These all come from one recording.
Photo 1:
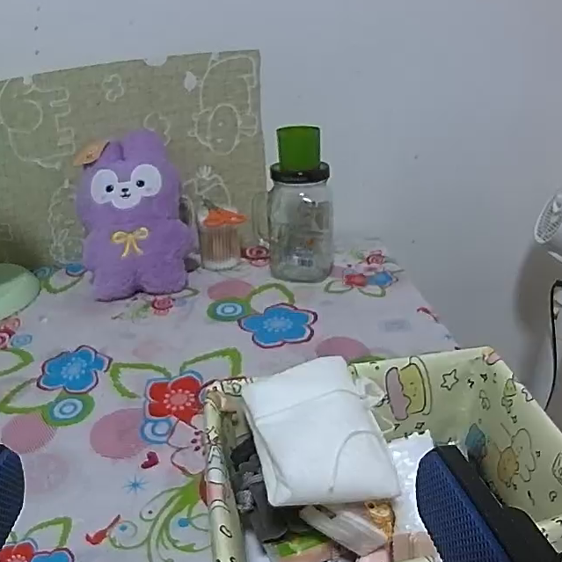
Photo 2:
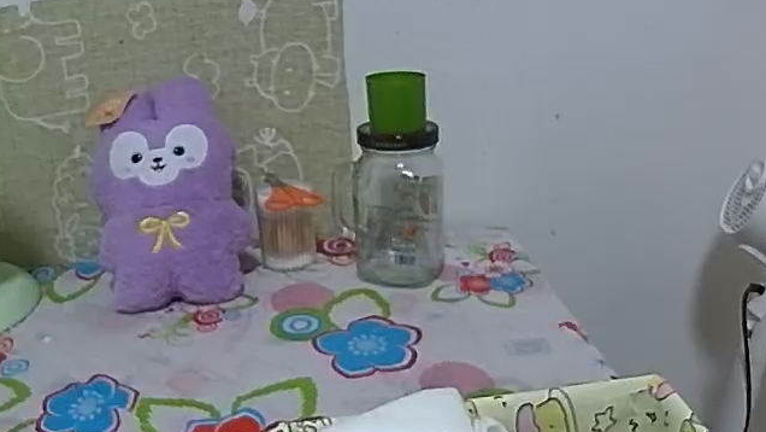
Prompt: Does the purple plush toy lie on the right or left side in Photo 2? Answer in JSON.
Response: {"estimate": "left"}

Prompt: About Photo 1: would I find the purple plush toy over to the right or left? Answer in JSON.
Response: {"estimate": "left"}

